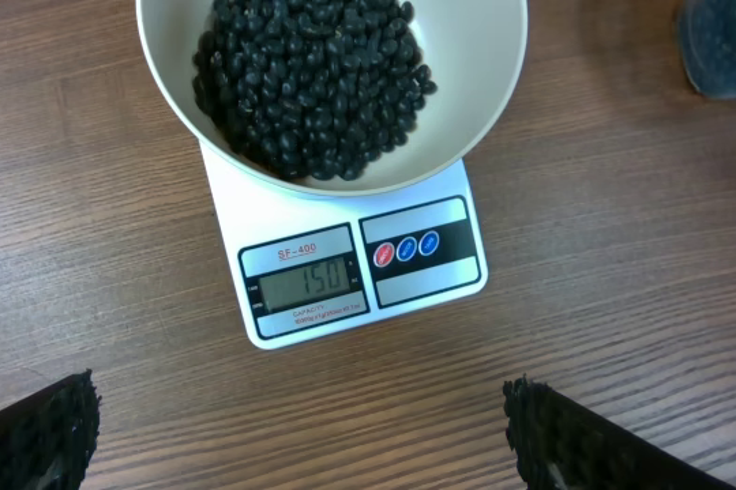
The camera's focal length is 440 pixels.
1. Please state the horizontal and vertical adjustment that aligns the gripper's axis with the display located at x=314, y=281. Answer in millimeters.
The gripper should go 1 mm to the right and 61 mm down.
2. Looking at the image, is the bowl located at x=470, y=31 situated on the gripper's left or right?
Right, as far as I can tell.
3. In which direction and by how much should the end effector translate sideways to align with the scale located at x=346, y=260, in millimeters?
About 20 mm to the right, I think.
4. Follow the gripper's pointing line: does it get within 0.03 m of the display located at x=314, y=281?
No
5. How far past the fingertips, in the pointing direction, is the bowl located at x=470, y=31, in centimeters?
Estimated 18.1 cm.
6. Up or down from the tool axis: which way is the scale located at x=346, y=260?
For pointing at the scale located at x=346, y=260, the required vertical shift in gripper coordinates is down.
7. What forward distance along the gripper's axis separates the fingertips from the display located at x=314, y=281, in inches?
Close to 6.1 in.
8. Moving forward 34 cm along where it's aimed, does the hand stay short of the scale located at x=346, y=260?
No
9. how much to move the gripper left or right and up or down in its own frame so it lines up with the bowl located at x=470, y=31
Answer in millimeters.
To center the bowl located at x=470, y=31 on the tool axis, the gripper moves 81 mm to the right and 72 mm up.
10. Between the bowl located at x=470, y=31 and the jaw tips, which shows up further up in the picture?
The bowl located at x=470, y=31 is further up in the picture.
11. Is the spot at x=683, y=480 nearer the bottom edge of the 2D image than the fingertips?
Yes.
